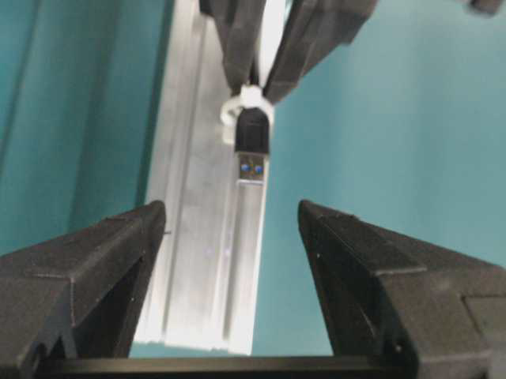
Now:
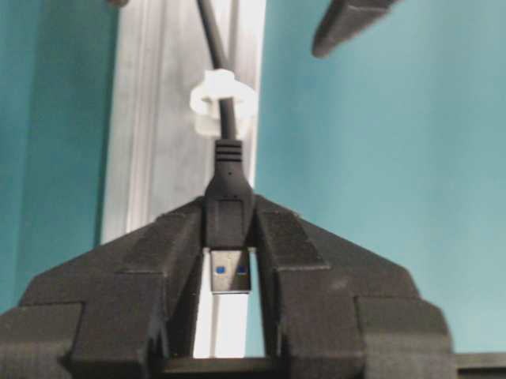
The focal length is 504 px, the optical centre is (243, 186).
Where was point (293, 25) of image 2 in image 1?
hidden
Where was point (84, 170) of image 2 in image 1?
[126, 172]
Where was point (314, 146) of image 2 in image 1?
[320, 162]
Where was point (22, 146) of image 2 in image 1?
[76, 149]
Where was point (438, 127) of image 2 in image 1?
[425, 151]
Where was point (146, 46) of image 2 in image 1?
[187, 71]
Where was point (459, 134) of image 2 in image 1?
[443, 158]
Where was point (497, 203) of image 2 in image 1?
[475, 217]
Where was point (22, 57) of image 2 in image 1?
[81, 77]
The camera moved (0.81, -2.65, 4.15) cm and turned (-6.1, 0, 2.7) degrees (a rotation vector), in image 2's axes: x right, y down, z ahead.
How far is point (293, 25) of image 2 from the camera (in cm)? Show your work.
Same point in image 1: hidden, so can't triangulate
Estimated depth ≈ 24.2 cm
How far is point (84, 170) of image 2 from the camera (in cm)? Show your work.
Same point in image 1: (126, 172)
Lens distortion: small
Corrected for the turn = (126, 172) rotated by (6.1, 0, -2.7) degrees = (123, 124)
Shift in y = 124 - 170 = -46 px
Pixels from centre = 124 - 186 = -62 px
Depth = (focal length × move down - pixels from centre × move ahead) / shift = (504 × (-2.65) - (-62) × 4.15) / (-46) = (-1335.6 - (-257.3)) / (-46) = -1078.3 / (-46) = 23.4 cm
